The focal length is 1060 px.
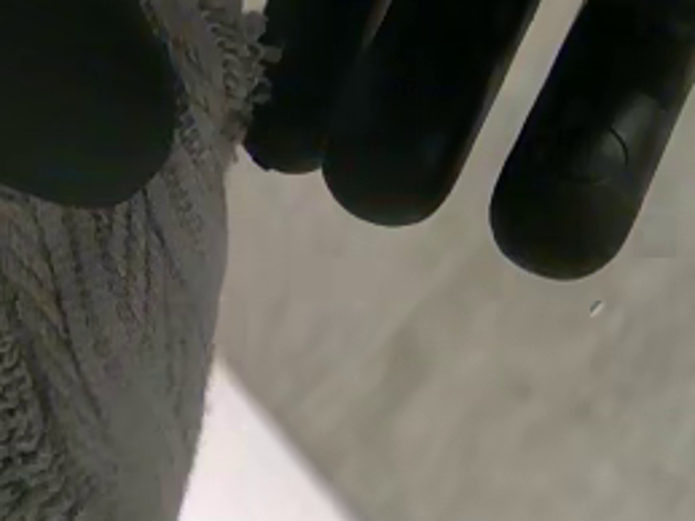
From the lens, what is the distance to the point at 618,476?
2.218 ft

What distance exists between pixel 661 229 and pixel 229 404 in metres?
0.310

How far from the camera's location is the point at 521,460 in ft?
2.299

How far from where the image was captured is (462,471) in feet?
2.342

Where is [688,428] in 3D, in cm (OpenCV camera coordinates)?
(20.4, 10.1, 66.3)

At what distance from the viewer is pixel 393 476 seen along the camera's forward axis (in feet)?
2.405

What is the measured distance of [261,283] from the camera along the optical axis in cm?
78.7

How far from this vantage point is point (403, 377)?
2.416ft

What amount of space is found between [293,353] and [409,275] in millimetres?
103

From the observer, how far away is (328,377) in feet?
2.487

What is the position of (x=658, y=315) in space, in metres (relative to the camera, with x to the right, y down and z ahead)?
(0.191, 0.034, 0.677)

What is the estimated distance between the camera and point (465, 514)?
71.2cm

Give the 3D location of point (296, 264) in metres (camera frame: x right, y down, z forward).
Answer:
(-0.038, 0.003, 0.777)

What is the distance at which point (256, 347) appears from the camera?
78.3cm
